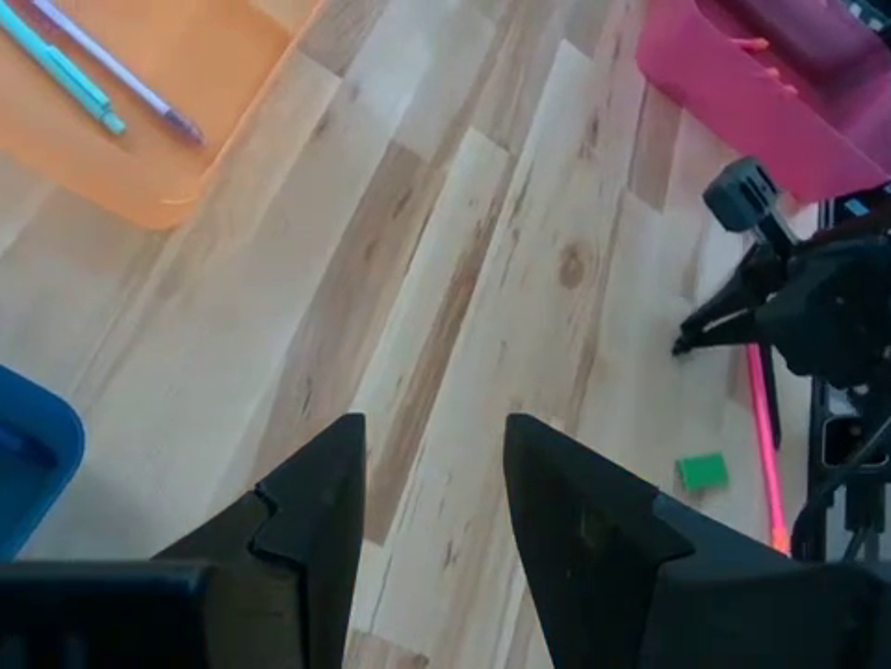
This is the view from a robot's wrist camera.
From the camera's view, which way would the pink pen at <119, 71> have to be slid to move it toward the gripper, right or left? right
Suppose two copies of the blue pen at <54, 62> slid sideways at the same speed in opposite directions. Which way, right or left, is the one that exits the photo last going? right
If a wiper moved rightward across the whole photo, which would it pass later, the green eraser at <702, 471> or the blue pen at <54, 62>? the green eraser
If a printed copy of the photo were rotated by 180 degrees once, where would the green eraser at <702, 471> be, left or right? left
